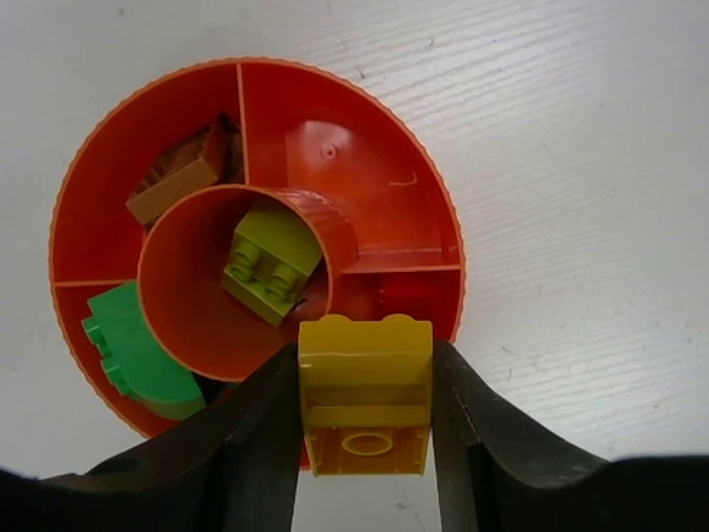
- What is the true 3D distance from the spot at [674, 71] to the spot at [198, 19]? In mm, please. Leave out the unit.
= 237
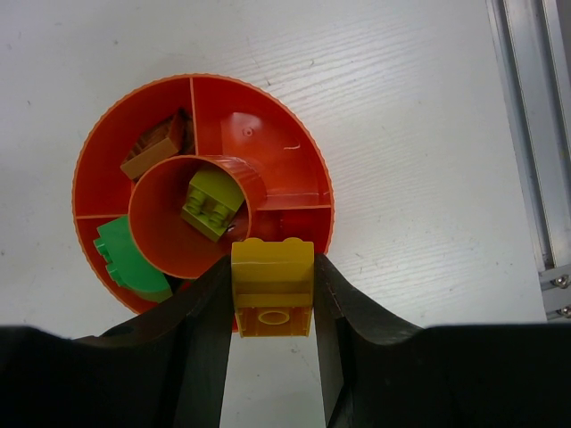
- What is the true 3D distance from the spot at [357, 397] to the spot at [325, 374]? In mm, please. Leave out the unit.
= 39
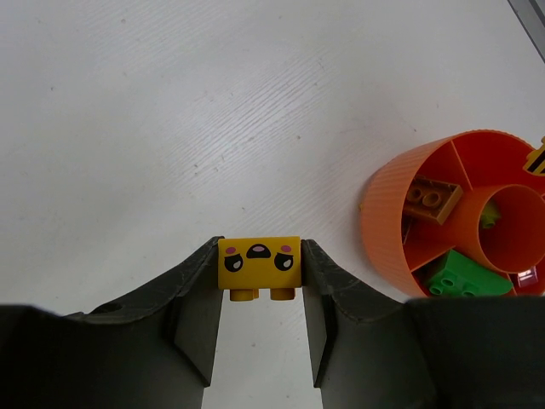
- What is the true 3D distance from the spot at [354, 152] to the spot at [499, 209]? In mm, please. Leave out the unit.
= 134
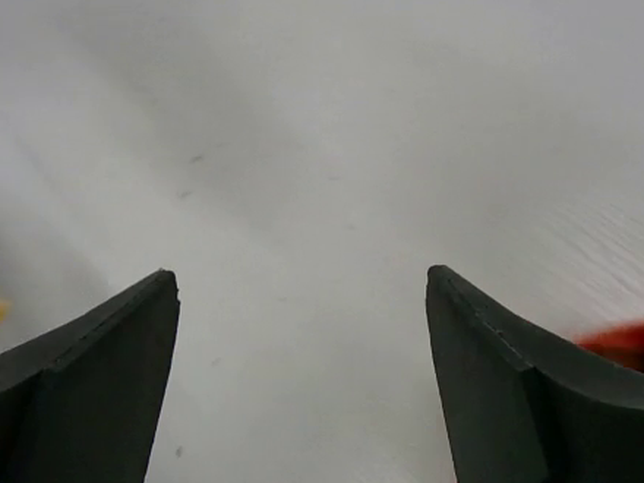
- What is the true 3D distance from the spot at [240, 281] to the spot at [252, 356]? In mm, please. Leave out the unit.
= 49
